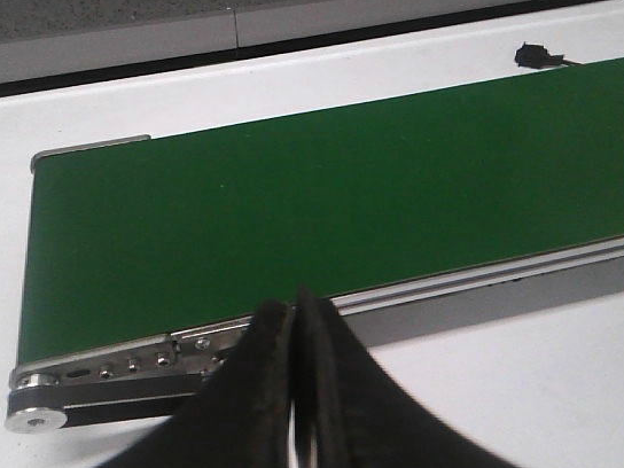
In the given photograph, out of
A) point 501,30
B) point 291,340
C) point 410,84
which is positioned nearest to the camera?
point 291,340

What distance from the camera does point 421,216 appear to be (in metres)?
0.341

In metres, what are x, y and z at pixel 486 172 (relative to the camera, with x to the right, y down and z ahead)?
(0.111, -0.039, 0.362)

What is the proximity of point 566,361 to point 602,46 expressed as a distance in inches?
13.95

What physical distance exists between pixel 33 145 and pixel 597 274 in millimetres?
449

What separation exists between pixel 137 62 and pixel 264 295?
1.074ft

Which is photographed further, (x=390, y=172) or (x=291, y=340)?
(x=390, y=172)

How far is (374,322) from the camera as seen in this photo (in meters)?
0.357

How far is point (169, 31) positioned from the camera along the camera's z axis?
0.506m

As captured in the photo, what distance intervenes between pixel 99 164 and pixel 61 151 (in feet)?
0.097

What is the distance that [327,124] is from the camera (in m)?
0.390

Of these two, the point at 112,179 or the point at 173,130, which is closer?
the point at 112,179

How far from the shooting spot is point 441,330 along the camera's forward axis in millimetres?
369

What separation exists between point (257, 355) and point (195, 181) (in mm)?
279

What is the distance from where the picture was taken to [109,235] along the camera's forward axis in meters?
0.333

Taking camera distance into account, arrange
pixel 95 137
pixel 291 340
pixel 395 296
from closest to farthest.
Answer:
pixel 291 340 < pixel 395 296 < pixel 95 137

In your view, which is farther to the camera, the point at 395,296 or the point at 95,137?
the point at 95,137

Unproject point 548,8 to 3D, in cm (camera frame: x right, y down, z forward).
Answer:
(25.1, -23.9, 60.0)

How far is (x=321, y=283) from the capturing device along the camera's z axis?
0.312 metres

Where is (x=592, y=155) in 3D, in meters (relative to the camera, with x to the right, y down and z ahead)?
(0.180, -0.051, 0.369)

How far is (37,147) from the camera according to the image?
1.547 feet

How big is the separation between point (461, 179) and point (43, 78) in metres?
0.396

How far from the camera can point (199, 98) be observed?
512 mm
